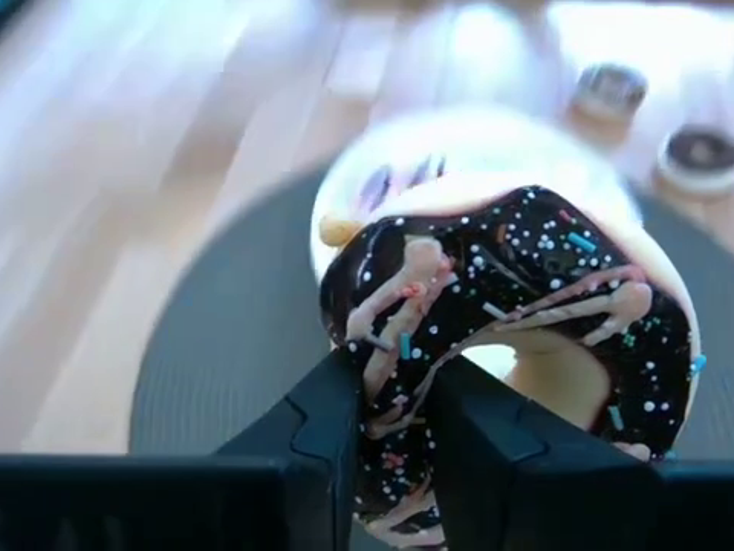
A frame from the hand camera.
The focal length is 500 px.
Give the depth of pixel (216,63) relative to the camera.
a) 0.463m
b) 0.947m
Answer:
a) 0.463m
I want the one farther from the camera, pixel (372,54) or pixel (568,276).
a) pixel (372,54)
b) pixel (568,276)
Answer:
a) pixel (372,54)
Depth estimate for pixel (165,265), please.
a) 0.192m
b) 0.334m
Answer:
b) 0.334m
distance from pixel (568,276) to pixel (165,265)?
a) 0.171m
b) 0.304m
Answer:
b) 0.304m
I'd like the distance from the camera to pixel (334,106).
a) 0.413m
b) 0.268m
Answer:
a) 0.413m
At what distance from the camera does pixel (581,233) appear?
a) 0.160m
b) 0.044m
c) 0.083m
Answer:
c) 0.083m
